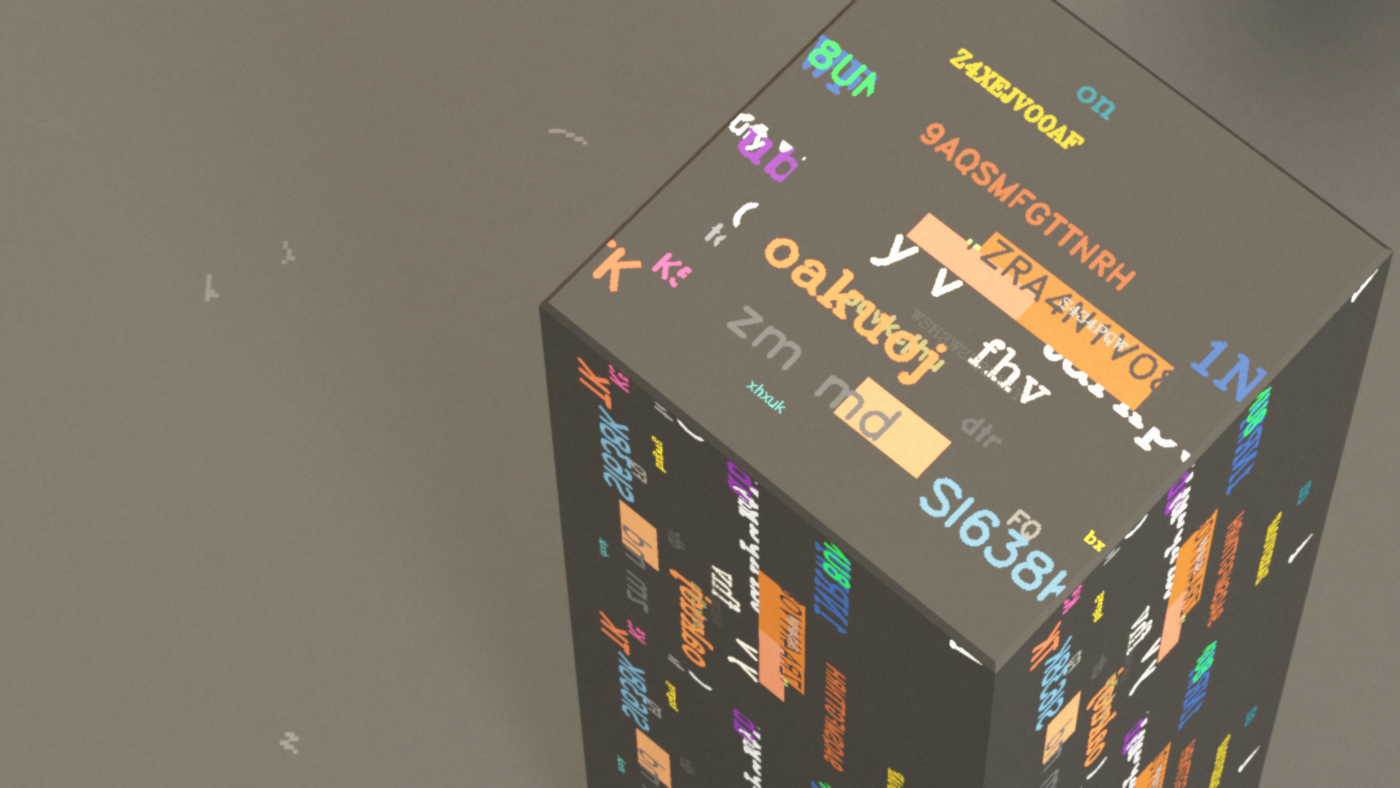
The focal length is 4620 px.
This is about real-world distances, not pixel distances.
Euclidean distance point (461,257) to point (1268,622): 19.4 cm.
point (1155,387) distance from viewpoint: 53.3 cm.
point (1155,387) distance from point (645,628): 9.5 cm.
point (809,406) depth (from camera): 53.2 cm.
